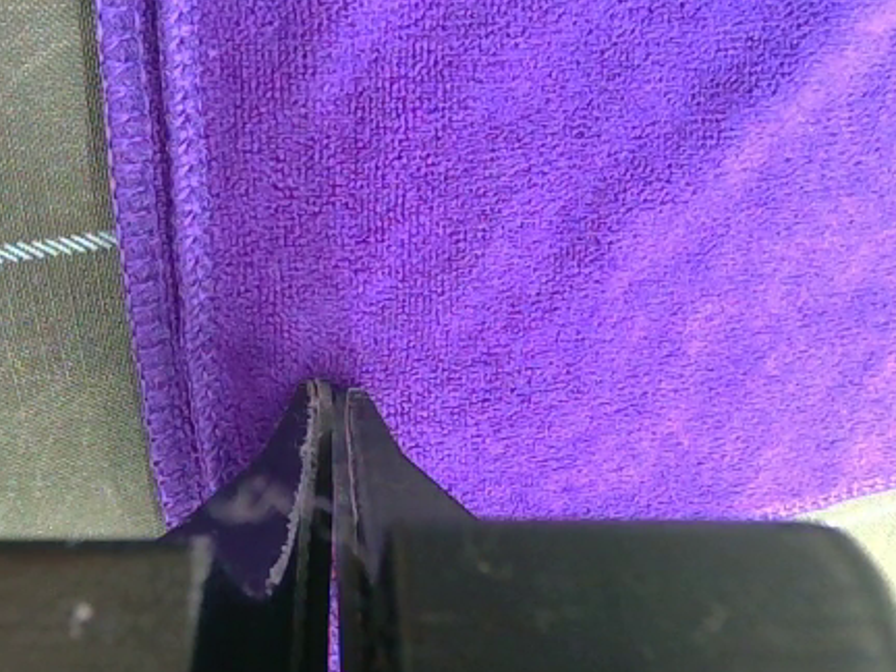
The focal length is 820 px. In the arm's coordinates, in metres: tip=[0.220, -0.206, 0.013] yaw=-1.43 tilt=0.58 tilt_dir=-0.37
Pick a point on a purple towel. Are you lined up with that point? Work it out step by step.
Purple towel: at (577, 129)
Where the gripper would land: (328, 403)
Offset right in the image ≈ 0.043 m
Offset up in the image ≈ 0.048 m
Image right, in the arm's axes = (cos(yaw), sin(yaw)) = (cos(-1.43), sin(-1.43)) = (0.140, -0.990)
Image up, in the arm's axes = (-sin(yaw), cos(yaw)) = (0.990, 0.140)
Move = offset right · image right + offset up · image up = 0.043 · (0.140, -0.990) + 0.048 · (0.990, 0.140) = (0.054, -0.036) m
Target = tip + move = (0.220, -0.206) + (0.054, -0.036) = (0.274, -0.242) m
Length of the move = √(0.054² + (-0.036)²) = 0.065 m
Lined up (within 0.02 m)? 0.065 ≥ 0.02, so no
